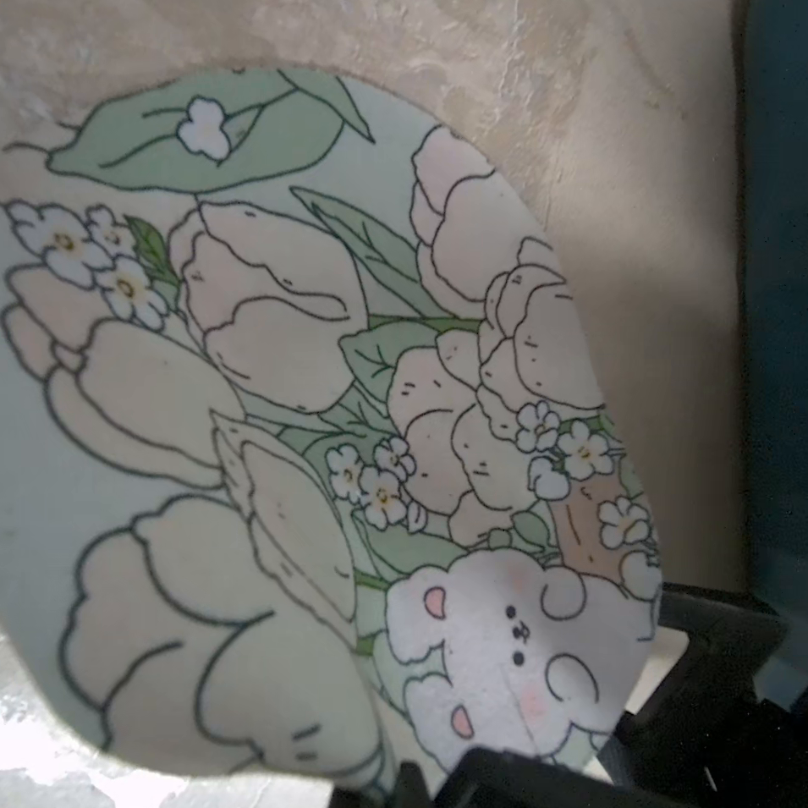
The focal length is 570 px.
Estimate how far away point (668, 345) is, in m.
0.19
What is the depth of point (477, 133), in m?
0.15
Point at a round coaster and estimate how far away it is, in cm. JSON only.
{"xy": [345, 489], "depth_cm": 13.6}
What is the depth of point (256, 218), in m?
0.13
